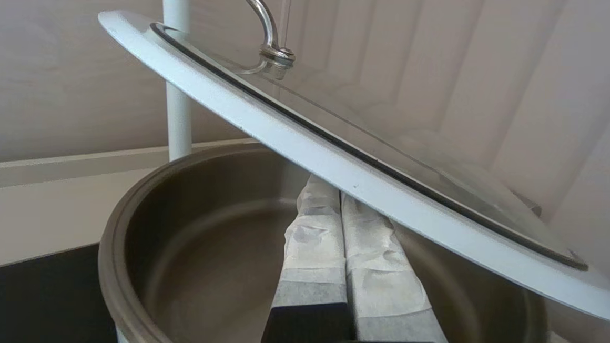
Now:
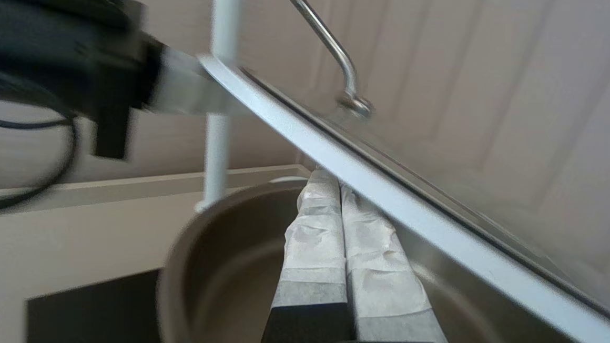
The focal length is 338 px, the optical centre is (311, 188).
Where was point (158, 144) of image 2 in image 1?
[117, 118]
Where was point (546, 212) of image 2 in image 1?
[503, 159]
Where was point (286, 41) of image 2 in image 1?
[245, 6]
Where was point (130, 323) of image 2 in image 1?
[87, 289]
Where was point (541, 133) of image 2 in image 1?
[496, 80]
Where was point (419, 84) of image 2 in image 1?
[380, 42]
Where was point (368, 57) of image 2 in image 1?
[330, 19]
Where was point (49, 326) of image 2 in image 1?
[0, 297]
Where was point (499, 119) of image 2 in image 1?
[456, 70]
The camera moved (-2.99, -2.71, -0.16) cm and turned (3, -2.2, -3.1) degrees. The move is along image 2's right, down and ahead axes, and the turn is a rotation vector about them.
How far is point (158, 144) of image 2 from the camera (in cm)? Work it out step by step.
Same point in image 1: (117, 118)
Lens distortion: small
With the camera's turn undone = (117, 118) rotated by (-3, 2.2, 3.1) degrees = (139, 128)
Shift in x = 139 - 158 = -19 px
Pixels from centre = 139 - 311 = -172 px
Depth = (focal length · move right - pixels from centre · move ahead) / shift = (338 · (-2.99) - (-172) · (-0.16)) / (-19) = (-1010.62 - 27.52) / (-19) = -1038.14 / (-19) = 54.6 cm
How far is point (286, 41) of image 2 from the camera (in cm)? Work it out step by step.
Same point in image 1: (245, 6)
Lens distortion: small
With the camera's turn undone = (245, 6) rotated by (-3, 2.2, 3.1) degrees = (269, 26)
Shift in x = 269 - 286 = -17 px
Pixels from centre = 269 - 311 = -42 px
Depth = (focal length · move right - pixels from centre · move ahead) / shift = (338 · (-2.99) - (-42) · (-0.16)) / (-17) = (-1010.62 - 6.72) / (-17) = -1017.34 / (-17) = 59.8 cm
